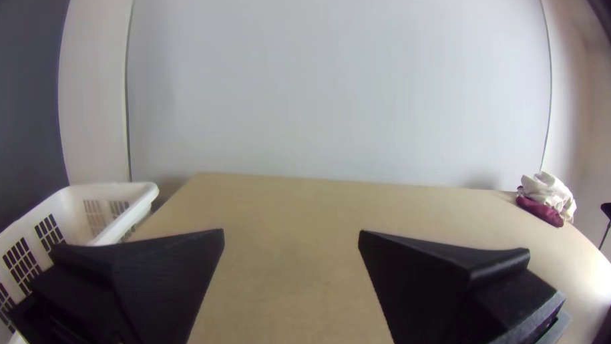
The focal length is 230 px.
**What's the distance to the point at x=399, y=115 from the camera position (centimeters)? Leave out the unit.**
63.8

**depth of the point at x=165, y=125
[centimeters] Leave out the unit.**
63.0

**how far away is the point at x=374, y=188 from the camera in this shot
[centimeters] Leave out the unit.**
49.9

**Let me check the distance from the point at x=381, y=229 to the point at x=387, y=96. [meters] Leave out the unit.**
0.432

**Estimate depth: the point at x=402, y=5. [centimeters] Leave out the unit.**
51.6

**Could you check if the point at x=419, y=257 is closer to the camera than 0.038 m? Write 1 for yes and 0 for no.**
0

